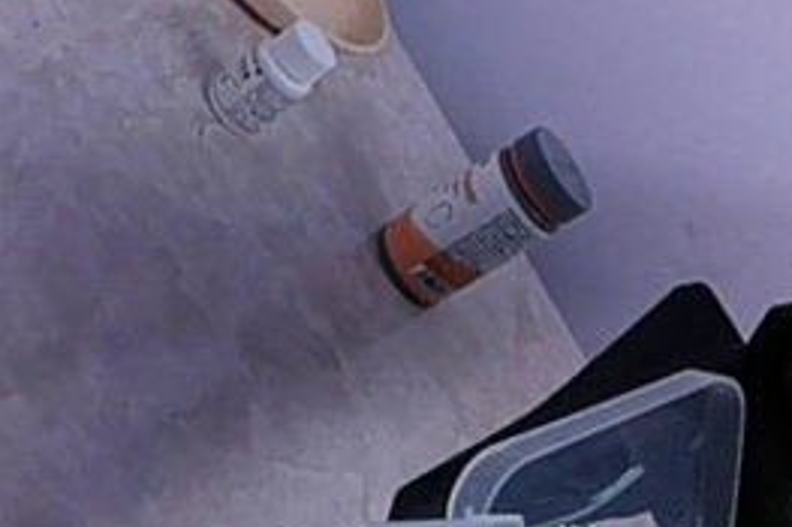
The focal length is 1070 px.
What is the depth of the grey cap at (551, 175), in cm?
55.7
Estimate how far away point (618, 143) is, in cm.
82.9
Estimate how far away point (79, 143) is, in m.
0.410
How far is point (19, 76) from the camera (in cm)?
39.7
